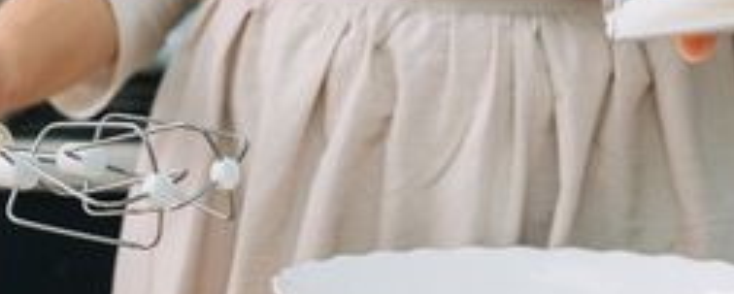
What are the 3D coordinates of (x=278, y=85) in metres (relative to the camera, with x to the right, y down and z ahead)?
(-0.05, -0.04, 1.05)

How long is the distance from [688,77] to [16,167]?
0.46 metres

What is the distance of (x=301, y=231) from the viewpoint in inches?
40.8

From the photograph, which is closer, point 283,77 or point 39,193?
point 283,77

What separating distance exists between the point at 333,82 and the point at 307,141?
39mm

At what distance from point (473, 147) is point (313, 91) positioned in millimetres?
98

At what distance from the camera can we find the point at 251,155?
1059mm

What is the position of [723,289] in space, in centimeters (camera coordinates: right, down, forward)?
(17, 7, 83)

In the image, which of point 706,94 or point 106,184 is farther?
point 706,94

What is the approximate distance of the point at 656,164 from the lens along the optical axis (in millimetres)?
1052

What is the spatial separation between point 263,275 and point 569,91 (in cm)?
21

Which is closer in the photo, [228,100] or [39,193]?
[228,100]

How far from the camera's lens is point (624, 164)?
103 cm

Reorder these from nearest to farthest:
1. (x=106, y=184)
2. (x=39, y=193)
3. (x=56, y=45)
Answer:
(x=106, y=184) → (x=56, y=45) → (x=39, y=193)

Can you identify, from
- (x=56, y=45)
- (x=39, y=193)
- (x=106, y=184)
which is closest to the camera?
(x=106, y=184)

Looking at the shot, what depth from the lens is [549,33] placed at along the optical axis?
1.03 m

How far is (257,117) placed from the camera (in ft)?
3.50

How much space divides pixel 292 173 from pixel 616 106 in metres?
0.19

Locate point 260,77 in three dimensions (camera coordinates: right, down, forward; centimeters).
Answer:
(-6, -4, 107)

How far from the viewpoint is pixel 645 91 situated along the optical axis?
1036 mm

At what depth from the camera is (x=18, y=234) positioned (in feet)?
5.85

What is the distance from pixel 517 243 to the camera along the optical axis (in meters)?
1.02

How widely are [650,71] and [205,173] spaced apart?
262 millimetres
